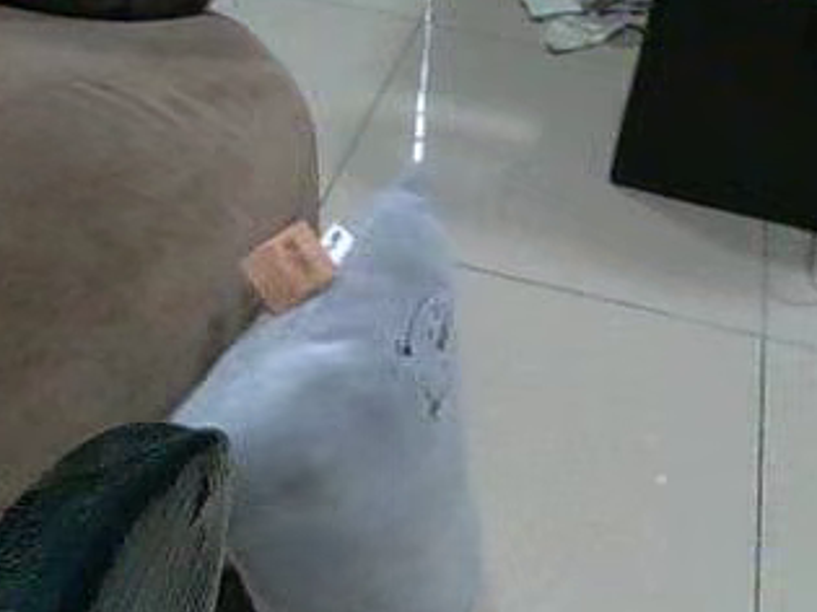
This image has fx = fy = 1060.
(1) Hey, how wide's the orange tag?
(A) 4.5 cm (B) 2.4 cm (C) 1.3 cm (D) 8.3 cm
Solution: A
